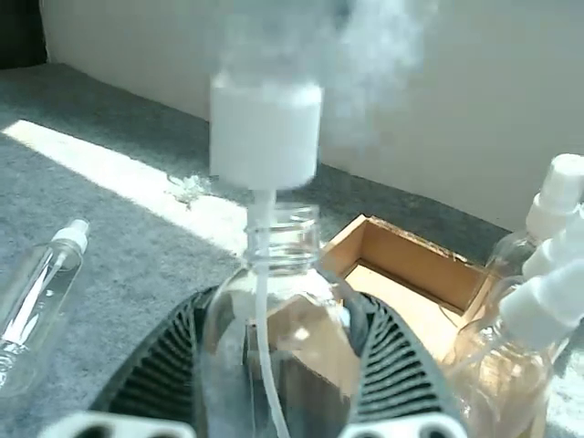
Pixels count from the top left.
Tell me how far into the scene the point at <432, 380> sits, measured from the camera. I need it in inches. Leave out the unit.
3.3
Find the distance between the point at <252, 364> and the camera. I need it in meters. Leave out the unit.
0.098
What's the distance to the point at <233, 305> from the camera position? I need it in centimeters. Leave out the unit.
10.1
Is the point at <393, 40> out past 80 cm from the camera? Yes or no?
no
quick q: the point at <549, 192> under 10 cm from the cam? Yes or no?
no
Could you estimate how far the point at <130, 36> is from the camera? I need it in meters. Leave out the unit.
0.568
